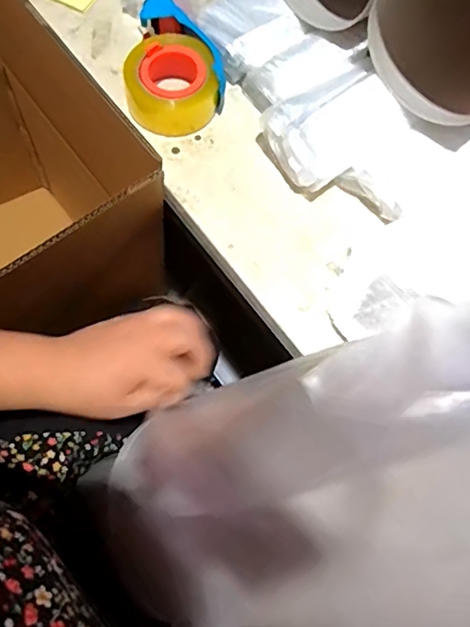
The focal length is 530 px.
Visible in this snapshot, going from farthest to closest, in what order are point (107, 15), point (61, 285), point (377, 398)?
1. point (107, 15)
2. point (61, 285)
3. point (377, 398)

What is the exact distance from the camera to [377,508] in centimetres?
26.0

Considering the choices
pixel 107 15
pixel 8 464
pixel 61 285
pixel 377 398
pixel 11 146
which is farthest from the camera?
pixel 11 146

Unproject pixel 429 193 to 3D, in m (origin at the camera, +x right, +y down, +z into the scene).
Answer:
(0.207, -0.131, 0.582)

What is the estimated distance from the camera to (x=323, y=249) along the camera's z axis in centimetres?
55.5

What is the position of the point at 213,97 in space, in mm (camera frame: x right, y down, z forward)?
(-23, -239, 568)

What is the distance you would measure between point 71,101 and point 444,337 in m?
0.514

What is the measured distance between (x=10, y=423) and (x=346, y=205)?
0.397 meters

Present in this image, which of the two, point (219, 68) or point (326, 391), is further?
point (219, 68)

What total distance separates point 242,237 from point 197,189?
0.075 meters

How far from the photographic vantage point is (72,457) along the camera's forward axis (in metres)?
0.466

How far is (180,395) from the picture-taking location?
1.411 ft

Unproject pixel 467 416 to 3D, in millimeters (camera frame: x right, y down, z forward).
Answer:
(88, 38, 218)

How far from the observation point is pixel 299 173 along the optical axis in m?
0.558

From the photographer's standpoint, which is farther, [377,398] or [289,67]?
[289,67]

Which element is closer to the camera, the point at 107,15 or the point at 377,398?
the point at 377,398

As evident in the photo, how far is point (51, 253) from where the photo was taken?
481 mm

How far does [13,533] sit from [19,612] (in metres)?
0.039

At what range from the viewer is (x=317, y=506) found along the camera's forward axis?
276mm

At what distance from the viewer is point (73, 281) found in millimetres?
562

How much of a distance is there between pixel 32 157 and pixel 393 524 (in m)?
1.041

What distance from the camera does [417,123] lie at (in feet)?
1.894

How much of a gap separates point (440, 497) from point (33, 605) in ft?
0.632
